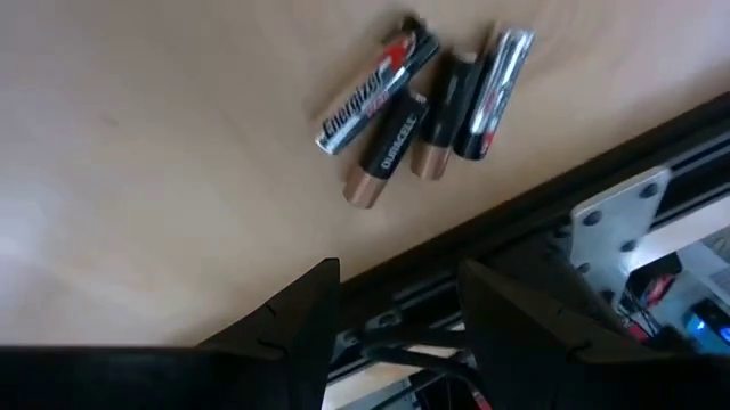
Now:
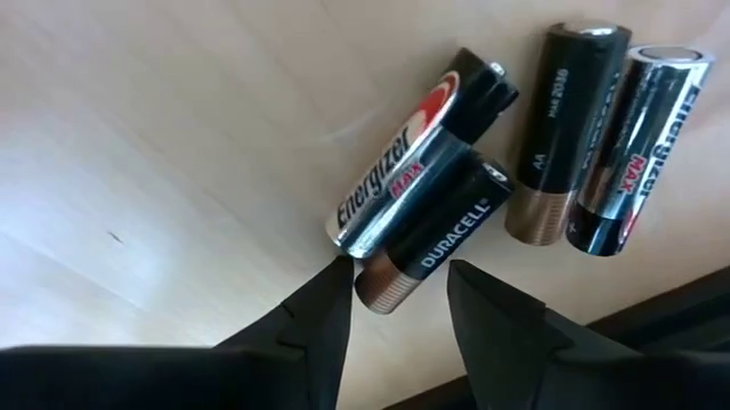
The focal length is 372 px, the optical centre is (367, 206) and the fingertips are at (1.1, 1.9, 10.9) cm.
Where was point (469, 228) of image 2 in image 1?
[406, 136]
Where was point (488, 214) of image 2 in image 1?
[415, 125]
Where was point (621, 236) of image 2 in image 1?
[484, 146]
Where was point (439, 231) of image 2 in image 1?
[388, 139]
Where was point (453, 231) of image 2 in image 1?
[397, 139]
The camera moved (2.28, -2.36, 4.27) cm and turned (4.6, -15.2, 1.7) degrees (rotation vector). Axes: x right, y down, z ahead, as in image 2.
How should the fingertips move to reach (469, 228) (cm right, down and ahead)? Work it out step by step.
Match in image 1: (406, 136)
Lens distortion: small
Without the rotation = (406, 136) rotated by (-4.6, 15.2, -1.7) degrees = (508, 160)
Parallax in y = 160 - 228 = -68 px
Pixels from centre = 160 - 206 = -46 px
Depth = (focal length × move down - pixels from centre × move ahead) / parallax = (372 × (-2.36) - (-46) × 4.27) / (-68) = (-877.92 - (-196.42)) / (-68) = -681.5 / (-68) = 10.0 cm
Right of the camera = (x - centre x) × depth / focal length = (469 - 367) × 10.0 / 372 = 2.7 cm
Down from the camera = (y - centre y) × depth / focal length = (228 - 206) × 10.0 / 372 = 0.6 cm
Offset = (right, down, depth) - fingertips = (2.7, 0.6, 10.0) - (1.1, 1.9, 10.9) = (1.6, -1.3, -0.9) cm
If I closed now, would that point be between the fingertips? maybe
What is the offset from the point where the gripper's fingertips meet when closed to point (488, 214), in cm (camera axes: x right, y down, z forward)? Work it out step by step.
Match in image 1: (415, 125)
Lens distortion: small
Without the rotation = (415, 125) rotated by (-4.6, 15.2, -1.7) degrees = (518, 148)
Parallax in y = 148 - 214 = -66 px
Pixels from centre = 148 - 206 = -58 px
Depth = (focal length × move down - pixels from centre × move ahead) / parallax = (372 × (-2.36) - (-58) × 4.27) / (-66) = (-877.92 - (-247.66)) / (-66) = -630.26 / (-66) = 9.5 cm
Right of the camera = (x - centre x) × depth / focal length = (488 - 367) × 9.5 / 372 = 3.1 cm
Down from the camera = (y - centre y) × depth / focal length = (214 - 206) × 9.5 / 372 = 0.2 cm
Offset = (right, down, depth) - fingertips = (3.1, 0.2, 9.5) - (1.1, 1.9, 10.9) = (2.0, -1.7, -1.4) cm
If I closed now, would that point be between the fingertips? no
